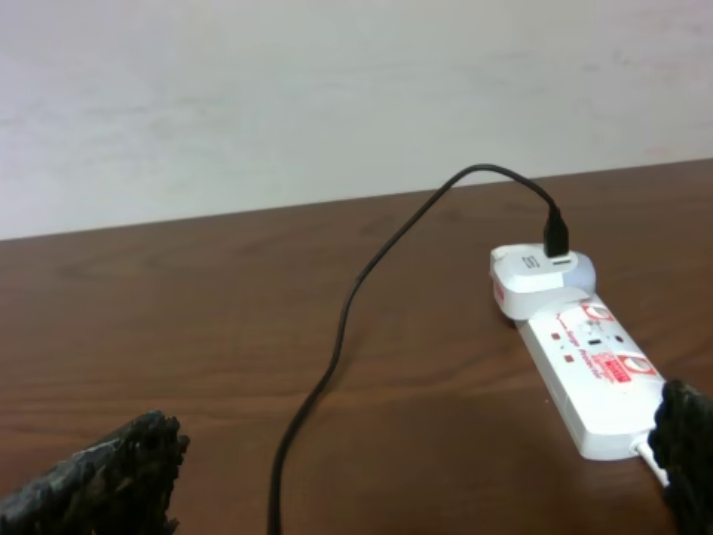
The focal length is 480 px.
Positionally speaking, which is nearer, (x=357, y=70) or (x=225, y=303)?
(x=225, y=303)

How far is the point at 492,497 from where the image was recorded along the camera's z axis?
9.82 inches

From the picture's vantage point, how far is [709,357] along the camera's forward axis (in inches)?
12.15

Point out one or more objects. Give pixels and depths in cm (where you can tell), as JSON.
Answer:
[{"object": "white adapter", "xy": [539, 280], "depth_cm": 32.3}, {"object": "socket", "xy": [590, 364], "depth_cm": 28.4}, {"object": "cable", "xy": [346, 312]}]

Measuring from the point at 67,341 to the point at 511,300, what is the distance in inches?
14.60

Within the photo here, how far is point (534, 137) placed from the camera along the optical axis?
58.0 centimetres

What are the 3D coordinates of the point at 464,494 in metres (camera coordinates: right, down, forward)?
(0.058, 0.121, 0.254)

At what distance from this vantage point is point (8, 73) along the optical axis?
0.541 m

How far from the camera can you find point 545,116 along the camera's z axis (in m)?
0.567

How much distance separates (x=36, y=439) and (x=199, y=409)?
107mm

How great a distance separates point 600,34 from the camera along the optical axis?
52.1 centimetres

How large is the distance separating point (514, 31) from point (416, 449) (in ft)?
1.514

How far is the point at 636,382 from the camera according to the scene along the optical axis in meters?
0.266

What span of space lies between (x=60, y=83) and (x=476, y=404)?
0.546 m

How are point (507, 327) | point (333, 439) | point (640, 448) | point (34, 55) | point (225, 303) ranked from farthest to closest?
point (34, 55)
point (225, 303)
point (507, 327)
point (333, 439)
point (640, 448)

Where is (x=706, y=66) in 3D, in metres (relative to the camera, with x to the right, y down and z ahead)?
(0.418, -0.241, 0.535)

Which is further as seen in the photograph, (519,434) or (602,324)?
(602,324)

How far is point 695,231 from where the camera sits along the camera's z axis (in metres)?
0.446
